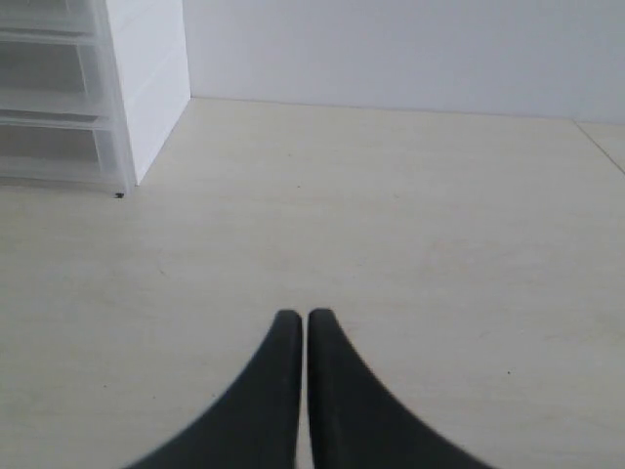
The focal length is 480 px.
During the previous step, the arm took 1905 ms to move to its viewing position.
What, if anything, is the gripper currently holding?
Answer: Nothing
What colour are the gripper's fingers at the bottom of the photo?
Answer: Black or dark grey
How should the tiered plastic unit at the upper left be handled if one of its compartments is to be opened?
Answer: Pull the compartment outward slowly and gently so that the unit does not shift.
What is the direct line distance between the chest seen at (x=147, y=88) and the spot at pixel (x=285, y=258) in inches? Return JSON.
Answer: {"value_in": 9.6}
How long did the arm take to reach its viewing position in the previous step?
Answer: 1905 ms
